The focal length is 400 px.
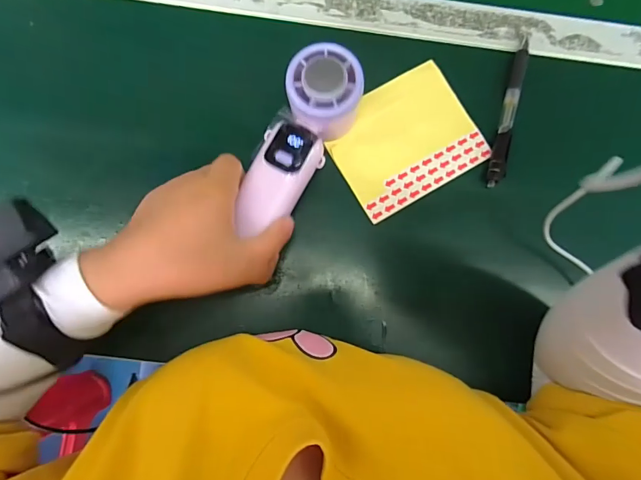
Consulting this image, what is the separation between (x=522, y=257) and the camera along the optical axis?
0.382m

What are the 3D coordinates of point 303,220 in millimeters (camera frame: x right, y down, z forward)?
(-20, -23, 486)

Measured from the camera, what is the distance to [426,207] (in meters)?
0.454

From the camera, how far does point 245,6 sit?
13.92 inches

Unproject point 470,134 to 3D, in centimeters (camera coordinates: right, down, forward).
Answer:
(12.9, -9.1, 34.6)

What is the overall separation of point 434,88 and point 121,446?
33.8cm

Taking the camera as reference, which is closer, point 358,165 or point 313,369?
point 313,369

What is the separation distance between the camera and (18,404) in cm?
24.6

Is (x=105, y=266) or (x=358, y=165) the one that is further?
(x=358, y=165)

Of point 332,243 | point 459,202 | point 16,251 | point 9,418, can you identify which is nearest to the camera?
point 16,251

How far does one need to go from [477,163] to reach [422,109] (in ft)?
0.212

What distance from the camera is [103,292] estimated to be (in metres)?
0.229

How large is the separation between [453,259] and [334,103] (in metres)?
0.234

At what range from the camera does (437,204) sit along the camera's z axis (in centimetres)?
44.7

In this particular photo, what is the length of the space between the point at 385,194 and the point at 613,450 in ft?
0.710

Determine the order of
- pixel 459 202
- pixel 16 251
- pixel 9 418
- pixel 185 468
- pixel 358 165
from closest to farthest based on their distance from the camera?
1. pixel 185 468
2. pixel 16 251
3. pixel 9 418
4. pixel 358 165
5. pixel 459 202

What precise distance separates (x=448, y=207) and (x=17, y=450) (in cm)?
40.5

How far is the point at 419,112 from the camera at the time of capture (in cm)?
34.4

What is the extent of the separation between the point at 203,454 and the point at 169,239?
12.5cm

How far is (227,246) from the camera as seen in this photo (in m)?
0.267

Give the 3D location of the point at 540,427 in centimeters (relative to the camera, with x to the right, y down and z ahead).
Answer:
(12.9, 11.0, 23.7)

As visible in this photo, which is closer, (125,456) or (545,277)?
(125,456)

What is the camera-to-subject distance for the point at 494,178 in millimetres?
333
